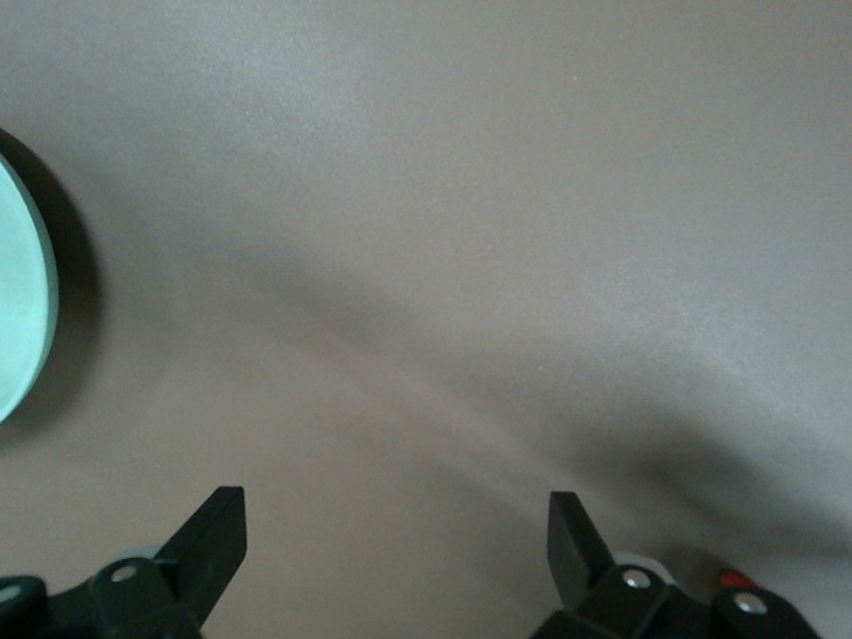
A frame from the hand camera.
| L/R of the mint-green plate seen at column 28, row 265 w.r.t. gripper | left |
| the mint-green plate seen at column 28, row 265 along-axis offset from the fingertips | 11 centimetres |
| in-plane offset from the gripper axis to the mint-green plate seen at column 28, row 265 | left by 20 centimetres, up by 8 centimetres |
